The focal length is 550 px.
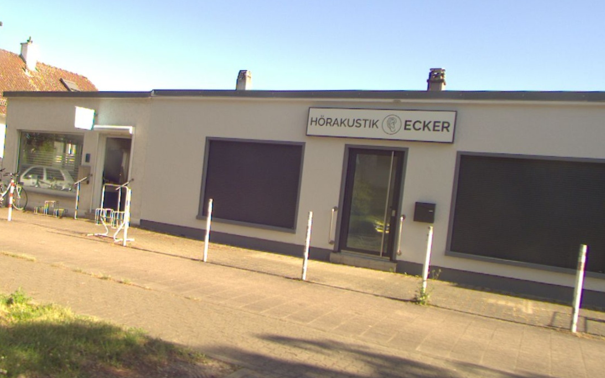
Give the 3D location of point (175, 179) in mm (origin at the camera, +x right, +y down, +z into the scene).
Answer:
(-3198, -244, 13468)

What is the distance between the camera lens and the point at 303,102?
40.3 feet

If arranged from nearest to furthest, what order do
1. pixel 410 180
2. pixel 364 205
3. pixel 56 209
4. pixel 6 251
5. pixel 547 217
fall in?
pixel 6 251 < pixel 547 217 < pixel 410 180 < pixel 364 205 < pixel 56 209

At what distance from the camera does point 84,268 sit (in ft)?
25.6

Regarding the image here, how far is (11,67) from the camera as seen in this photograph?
23.5 metres

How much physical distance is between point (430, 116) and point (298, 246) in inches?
147

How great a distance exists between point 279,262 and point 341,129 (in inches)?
118

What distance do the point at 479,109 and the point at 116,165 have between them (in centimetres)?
1343

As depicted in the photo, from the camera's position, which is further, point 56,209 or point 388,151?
point 56,209

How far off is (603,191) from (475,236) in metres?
2.15

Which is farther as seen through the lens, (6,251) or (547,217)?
(547,217)

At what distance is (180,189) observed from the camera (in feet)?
44.0

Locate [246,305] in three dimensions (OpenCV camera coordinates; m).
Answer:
(-0.70, 1.41, 6.75)

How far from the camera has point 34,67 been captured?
2543cm

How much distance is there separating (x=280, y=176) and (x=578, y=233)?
18.9 ft

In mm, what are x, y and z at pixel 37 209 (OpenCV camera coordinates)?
(-7810, 569, 15215)

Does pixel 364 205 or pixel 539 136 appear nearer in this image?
pixel 539 136

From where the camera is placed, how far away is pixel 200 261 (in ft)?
31.9

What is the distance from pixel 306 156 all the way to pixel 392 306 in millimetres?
5004

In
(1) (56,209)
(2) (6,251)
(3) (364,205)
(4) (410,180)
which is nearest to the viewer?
(2) (6,251)

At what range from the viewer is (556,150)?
10.5 m

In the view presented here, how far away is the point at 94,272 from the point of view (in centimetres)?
768

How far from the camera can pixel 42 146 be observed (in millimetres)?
16881
